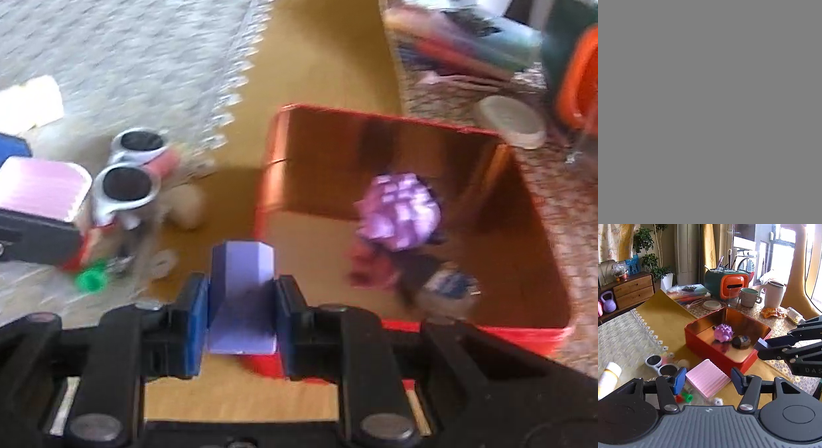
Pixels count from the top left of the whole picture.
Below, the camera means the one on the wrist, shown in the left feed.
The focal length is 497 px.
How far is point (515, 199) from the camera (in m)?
0.318
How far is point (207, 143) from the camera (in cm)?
41.8
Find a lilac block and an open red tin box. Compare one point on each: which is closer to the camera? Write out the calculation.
Lilac block: pixel (243, 302), depth ~ 13.6 cm
Open red tin box: pixel (547, 331), depth ~ 20.9 cm
Depths: 13.6 < 20.9
Answer: lilac block
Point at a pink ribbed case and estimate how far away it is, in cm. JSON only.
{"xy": [39, 189], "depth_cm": 19.0}
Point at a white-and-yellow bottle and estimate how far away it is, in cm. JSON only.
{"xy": [16, 109], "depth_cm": 39.7}
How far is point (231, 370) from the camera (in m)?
0.260
